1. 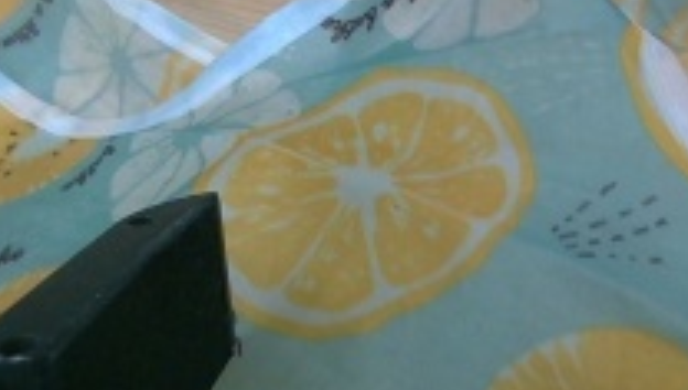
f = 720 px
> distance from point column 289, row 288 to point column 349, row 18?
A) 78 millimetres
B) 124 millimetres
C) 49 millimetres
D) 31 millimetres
A
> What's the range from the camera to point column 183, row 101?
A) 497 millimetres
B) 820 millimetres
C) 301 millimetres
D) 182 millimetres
D
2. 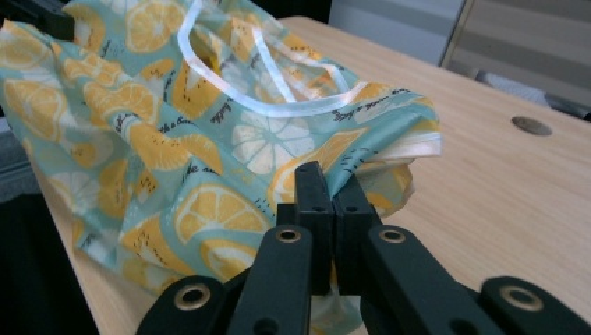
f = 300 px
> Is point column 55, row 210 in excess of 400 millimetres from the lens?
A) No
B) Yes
A
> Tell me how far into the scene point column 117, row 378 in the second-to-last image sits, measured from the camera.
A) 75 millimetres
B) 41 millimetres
A
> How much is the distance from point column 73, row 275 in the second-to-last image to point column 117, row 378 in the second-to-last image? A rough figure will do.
12 millimetres
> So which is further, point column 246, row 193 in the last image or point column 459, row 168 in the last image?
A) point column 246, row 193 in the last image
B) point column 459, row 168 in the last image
B
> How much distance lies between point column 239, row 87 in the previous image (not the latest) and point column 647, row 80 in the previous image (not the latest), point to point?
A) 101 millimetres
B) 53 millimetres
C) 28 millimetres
A
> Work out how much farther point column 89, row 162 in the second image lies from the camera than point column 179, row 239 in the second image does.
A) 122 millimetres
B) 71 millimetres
B
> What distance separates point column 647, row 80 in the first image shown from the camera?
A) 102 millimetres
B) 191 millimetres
A
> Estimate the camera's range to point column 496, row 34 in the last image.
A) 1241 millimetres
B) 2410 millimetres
A
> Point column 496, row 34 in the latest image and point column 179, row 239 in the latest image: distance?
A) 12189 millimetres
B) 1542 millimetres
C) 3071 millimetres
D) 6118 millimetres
B
